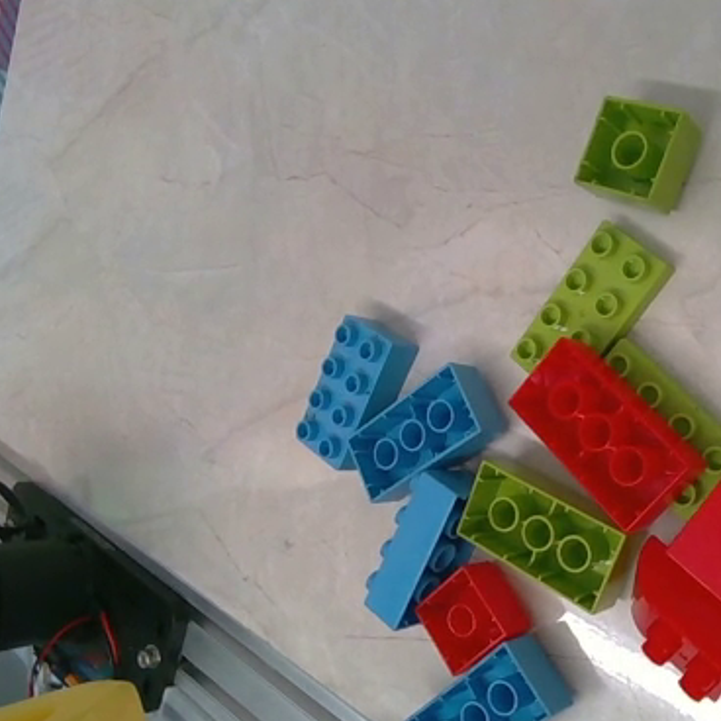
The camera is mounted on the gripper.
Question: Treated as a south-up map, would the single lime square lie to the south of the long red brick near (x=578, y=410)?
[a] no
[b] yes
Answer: [b]

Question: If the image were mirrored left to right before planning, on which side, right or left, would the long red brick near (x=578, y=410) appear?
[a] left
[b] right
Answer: [a]

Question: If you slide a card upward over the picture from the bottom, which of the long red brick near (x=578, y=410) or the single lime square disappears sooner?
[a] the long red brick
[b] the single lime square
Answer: [a]

